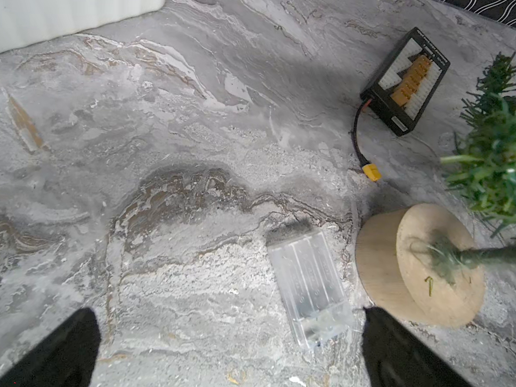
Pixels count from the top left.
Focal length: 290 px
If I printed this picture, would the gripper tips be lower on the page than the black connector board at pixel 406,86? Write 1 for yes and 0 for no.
1
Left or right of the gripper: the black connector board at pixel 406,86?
right
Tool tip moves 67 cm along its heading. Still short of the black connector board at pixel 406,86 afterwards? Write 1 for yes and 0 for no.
0
